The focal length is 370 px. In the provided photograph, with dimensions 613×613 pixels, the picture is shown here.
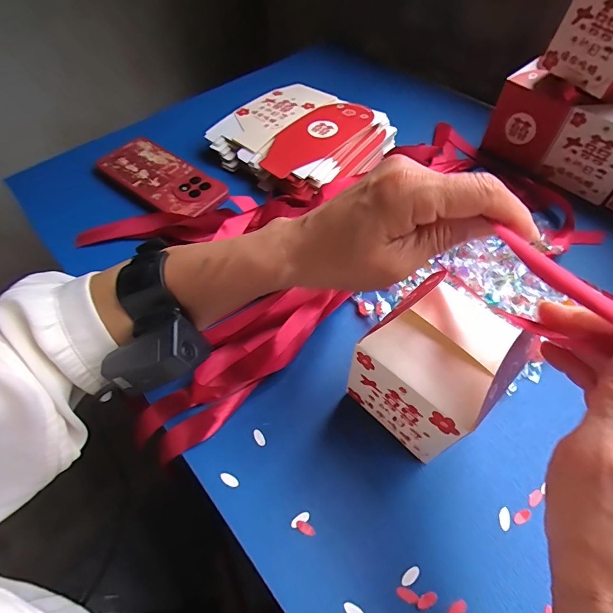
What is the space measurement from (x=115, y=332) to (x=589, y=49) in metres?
0.505

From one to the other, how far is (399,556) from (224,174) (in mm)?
434

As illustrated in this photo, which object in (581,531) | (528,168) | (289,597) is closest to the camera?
(581,531)

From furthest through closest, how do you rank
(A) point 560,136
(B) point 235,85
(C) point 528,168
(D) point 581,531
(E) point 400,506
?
(B) point 235,85
(C) point 528,168
(A) point 560,136
(E) point 400,506
(D) point 581,531

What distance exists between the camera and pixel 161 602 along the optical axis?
1.468ft

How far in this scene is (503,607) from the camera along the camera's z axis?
8.77 inches

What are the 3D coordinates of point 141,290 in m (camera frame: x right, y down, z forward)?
(-0.106, -0.010, 0.234)

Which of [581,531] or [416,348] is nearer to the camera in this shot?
[581,531]

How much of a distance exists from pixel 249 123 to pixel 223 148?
0.046 metres

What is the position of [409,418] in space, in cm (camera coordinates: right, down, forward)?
(6.7, 7.2, 23.7)

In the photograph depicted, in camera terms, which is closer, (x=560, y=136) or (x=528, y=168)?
(x=560, y=136)

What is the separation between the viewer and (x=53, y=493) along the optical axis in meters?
0.396

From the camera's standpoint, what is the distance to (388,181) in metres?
0.171

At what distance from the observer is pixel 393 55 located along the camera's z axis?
2.133 ft

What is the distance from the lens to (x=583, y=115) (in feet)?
1.271

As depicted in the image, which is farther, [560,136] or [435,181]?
[560,136]

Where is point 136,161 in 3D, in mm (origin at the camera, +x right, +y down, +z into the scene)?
(-206, -177, 444)

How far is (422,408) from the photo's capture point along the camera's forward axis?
218mm

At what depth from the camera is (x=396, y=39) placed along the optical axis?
63.6cm

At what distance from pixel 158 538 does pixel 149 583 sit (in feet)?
0.154

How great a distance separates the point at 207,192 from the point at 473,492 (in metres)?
0.387

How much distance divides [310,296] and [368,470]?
0.493 ft

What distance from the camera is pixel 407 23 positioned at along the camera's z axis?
61.3 cm
